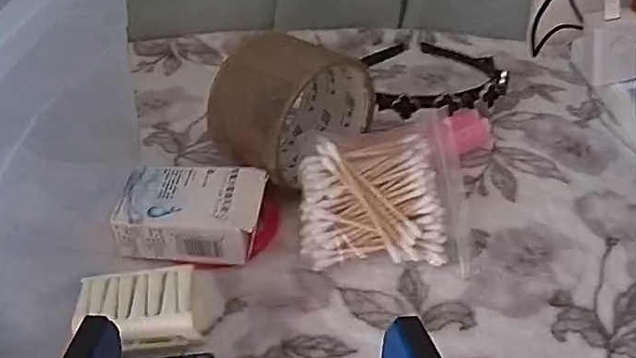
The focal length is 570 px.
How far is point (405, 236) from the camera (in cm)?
27.3
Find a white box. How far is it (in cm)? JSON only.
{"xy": [191, 213], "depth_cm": 28.3}
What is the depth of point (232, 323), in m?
0.263
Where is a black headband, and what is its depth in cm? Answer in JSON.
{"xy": [449, 100], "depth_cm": 34.2}
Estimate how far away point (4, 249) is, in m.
0.178
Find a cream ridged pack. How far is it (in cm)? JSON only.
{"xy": [144, 303], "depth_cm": 22.1}
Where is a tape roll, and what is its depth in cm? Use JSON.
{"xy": [284, 106], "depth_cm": 28.4}
